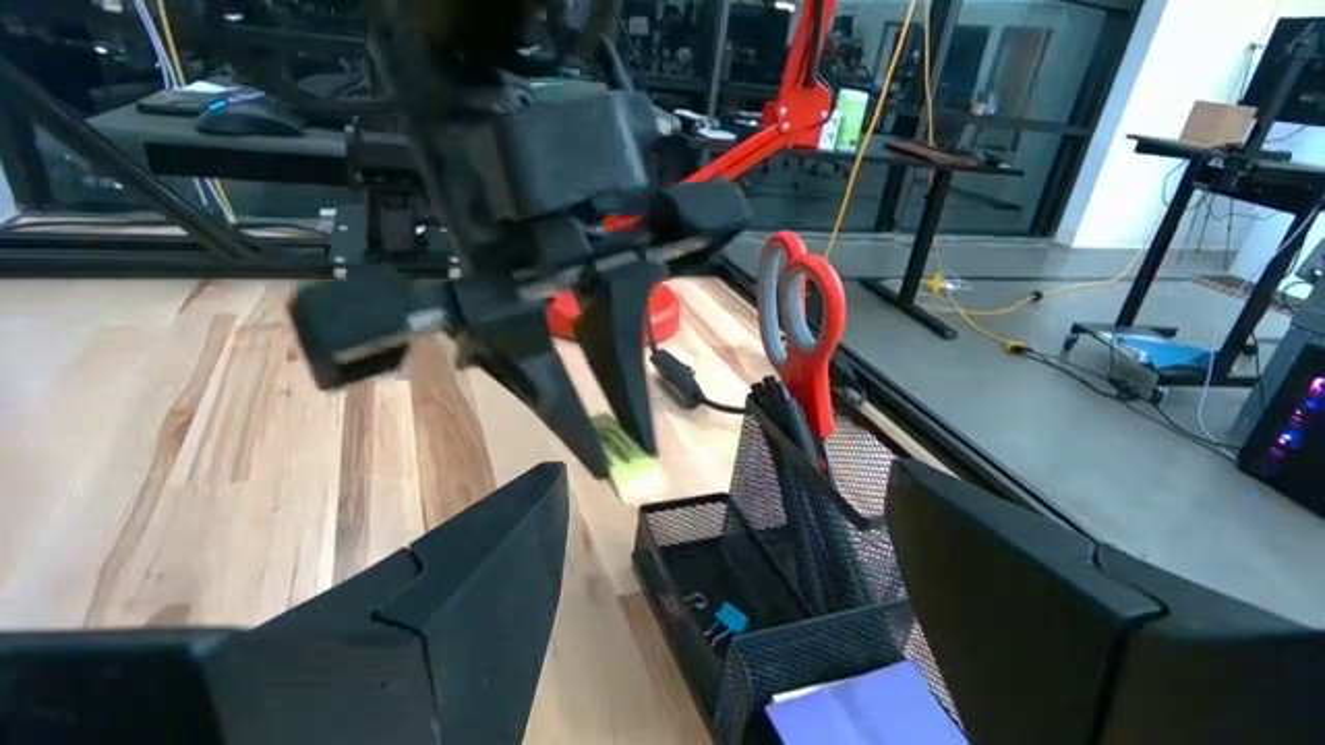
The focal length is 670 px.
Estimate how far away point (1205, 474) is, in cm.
235.0
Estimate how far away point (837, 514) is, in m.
0.302
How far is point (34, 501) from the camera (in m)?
0.342
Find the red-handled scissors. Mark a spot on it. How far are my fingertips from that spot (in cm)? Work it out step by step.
Where the fingertips would meet: pixel (740, 488), depth ~ 10.9 cm
Red-handled scissors: pixel (798, 350), depth ~ 34.7 cm
Forward = object depth - fingertip depth = 34.7 - 10.9 = 23.8 cm
Right of the fingertips ~ 5.3 cm
Down from the fingertips ~ -3.1 cm
Total distance = sqrt(forward**2 + right**2 + down**2) = sqrt(23.8**2 + 5.3**2 + (-3.1)**2) = 24.6 cm
